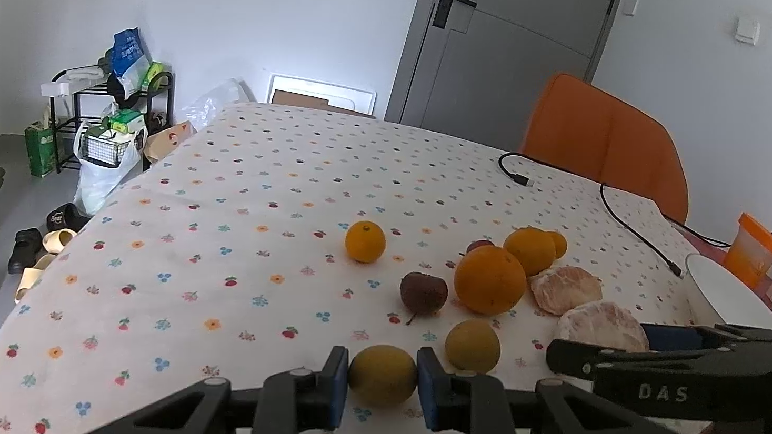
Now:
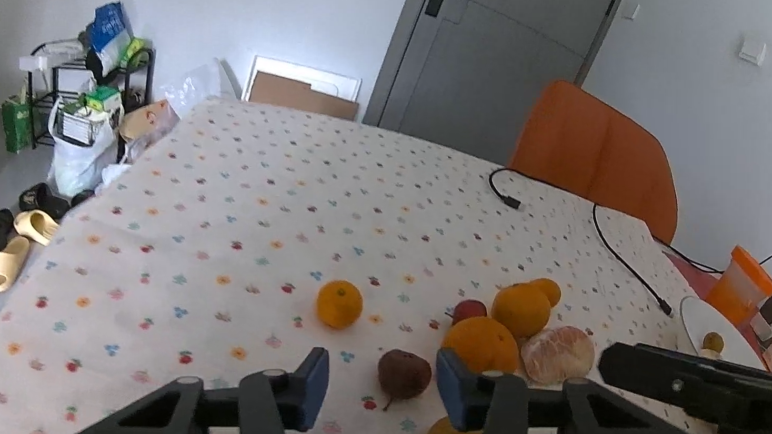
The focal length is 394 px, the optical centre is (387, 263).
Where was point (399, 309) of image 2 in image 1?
[419, 251]
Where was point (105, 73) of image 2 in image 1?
[127, 96]
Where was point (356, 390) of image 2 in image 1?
[381, 310]
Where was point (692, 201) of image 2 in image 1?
[704, 185]
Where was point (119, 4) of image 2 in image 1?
[136, 31]
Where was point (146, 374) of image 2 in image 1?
[194, 294]
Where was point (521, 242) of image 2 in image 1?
[530, 208]
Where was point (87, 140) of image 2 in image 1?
[112, 161]
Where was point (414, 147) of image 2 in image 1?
[428, 137]
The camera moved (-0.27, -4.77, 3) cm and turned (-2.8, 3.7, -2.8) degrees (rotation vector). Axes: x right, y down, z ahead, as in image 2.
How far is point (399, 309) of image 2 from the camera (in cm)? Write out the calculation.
In image 1: (419, 251)
Lens distortion: small
With the camera's turn undone = (419, 251) rotated by (2.8, -3.7, 2.8) degrees = (395, 233)
Shift in y = 233 − 309 = -76 px
Pixels from centre = 233 − 263 = -30 px
Depth = (focal length × move down − pixels from centre × move ahead) ÷ shift = (394 × (-4.77) − (-30) × 3) ÷ (-76) = (-1879.38 − (-90)) ÷ (-76) = -1789.38 ÷ (-76) = 23.5 cm
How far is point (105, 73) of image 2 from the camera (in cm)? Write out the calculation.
In image 1: (127, 96)
Lens distortion: too large to triangulate
Depth ≈ 112.8 cm
